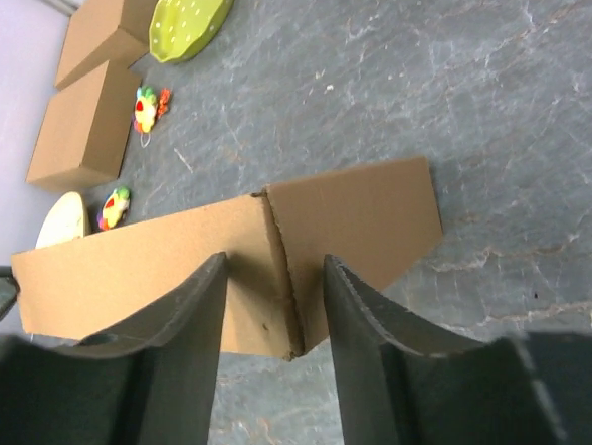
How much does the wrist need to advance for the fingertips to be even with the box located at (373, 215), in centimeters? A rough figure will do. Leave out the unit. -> 4
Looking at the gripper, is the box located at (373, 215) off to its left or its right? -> right
